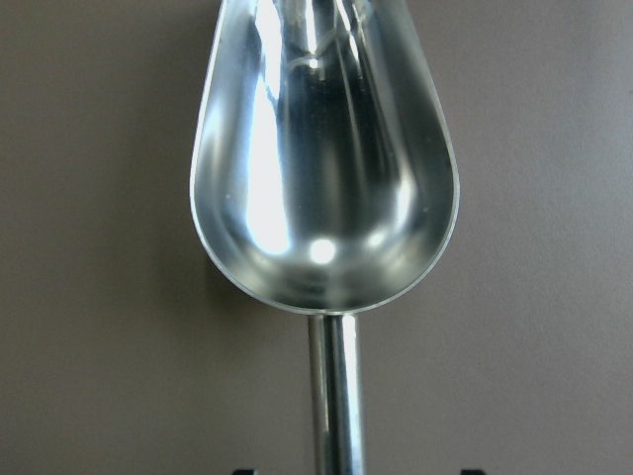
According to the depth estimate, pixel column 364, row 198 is 6.9 inches from the camera.
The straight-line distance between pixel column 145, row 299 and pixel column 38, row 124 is 3.6 inches.
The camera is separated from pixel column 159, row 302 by 8.0 inches.
